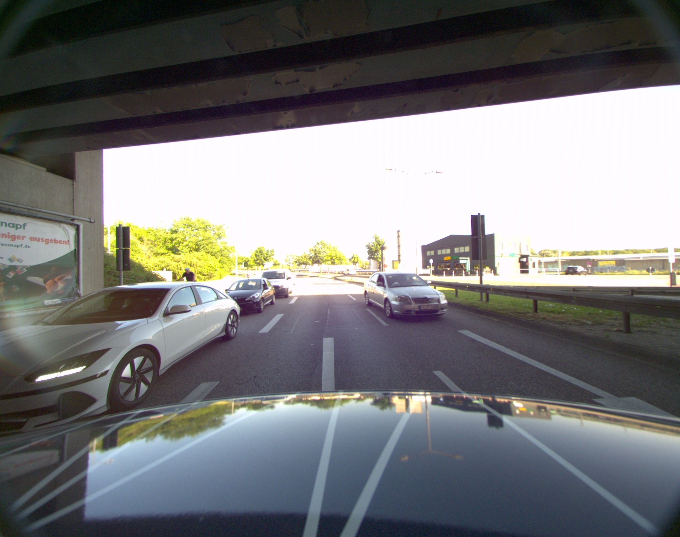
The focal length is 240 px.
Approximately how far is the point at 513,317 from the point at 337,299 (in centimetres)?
860

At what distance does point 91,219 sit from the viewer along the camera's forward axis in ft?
26.6

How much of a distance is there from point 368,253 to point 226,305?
168 feet

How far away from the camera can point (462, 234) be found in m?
47.2

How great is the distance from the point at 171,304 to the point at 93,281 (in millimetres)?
6890

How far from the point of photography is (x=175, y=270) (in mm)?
41452

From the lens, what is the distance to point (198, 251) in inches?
2138

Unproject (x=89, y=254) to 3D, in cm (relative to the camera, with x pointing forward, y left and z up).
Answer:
(798, 841, 56)

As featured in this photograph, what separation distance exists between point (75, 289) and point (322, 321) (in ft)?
25.5

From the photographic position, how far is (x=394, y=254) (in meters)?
24.1

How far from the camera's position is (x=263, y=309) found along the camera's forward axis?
1017cm

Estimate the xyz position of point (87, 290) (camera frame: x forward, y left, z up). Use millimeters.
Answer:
(7927, 8431, -630)

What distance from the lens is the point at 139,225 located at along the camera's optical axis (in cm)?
7238

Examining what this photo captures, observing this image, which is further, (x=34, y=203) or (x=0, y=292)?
(x=34, y=203)

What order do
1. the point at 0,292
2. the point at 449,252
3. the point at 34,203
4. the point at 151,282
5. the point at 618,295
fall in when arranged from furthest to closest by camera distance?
the point at 449,252
the point at 151,282
the point at 618,295
the point at 34,203
the point at 0,292

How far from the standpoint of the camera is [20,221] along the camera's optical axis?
6.23 m

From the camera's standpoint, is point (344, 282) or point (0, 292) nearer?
point (0, 292)

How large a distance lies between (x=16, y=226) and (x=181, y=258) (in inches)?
1602

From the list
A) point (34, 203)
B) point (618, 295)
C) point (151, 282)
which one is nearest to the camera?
point (34, 203)

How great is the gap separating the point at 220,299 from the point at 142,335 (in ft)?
8.39

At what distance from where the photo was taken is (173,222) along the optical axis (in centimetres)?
5163

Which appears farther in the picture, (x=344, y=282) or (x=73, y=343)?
(x=344, y=282)

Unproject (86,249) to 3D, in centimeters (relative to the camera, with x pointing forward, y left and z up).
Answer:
(792, 846, 71)
